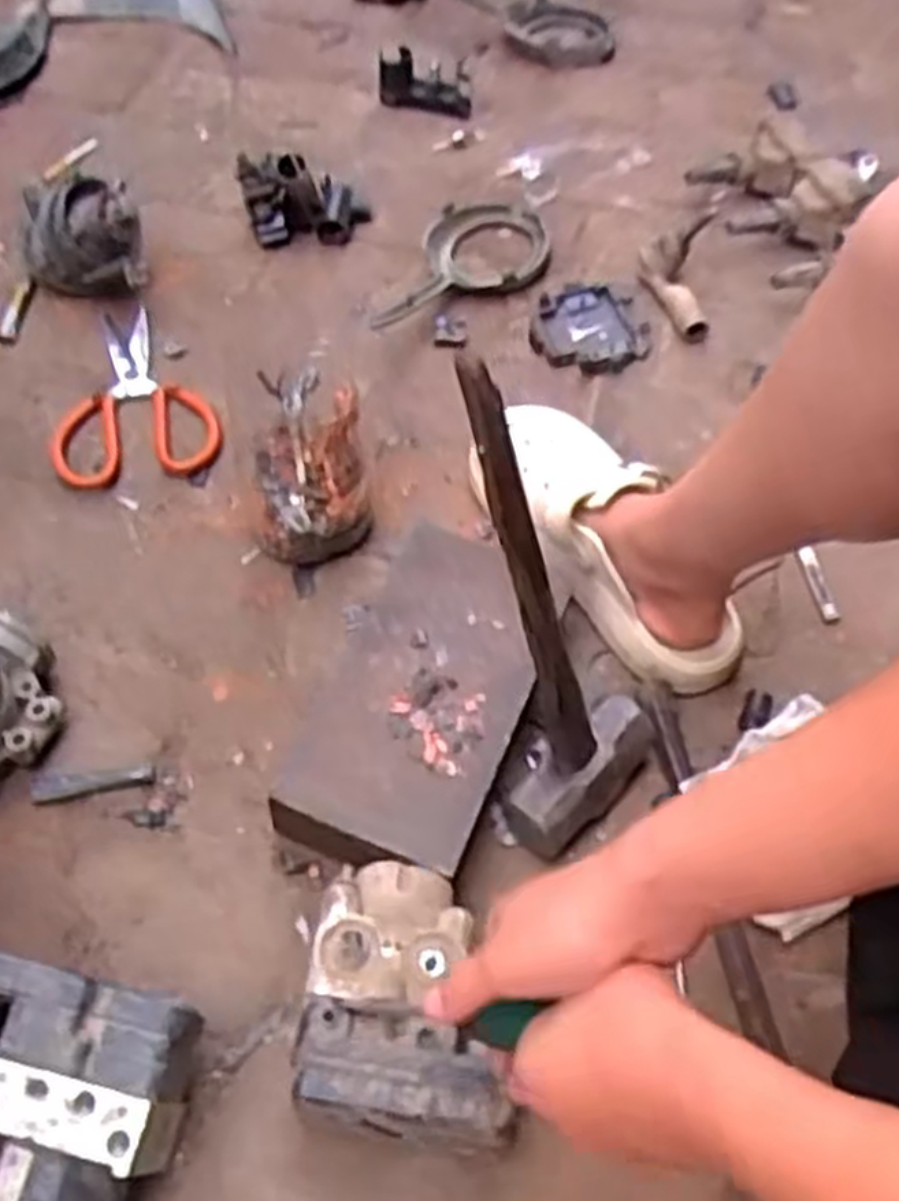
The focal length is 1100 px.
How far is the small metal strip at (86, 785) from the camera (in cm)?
70.8
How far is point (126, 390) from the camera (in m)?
0.89
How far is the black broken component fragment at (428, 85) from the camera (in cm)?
115.2
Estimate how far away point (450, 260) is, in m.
0.97
